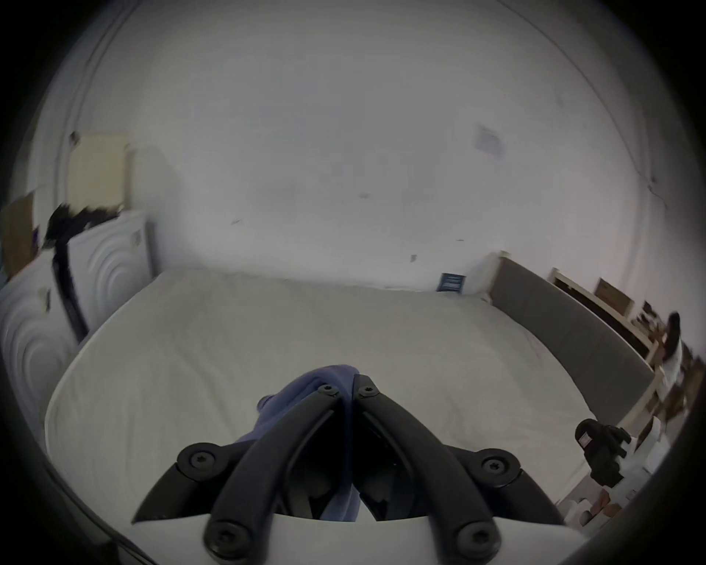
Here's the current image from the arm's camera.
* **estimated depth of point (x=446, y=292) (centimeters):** 120.8
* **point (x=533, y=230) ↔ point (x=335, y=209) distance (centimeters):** 142.4
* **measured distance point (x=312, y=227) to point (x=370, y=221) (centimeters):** 30.1
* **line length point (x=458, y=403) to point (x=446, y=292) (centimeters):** 81.5
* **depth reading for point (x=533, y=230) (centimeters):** 113.9
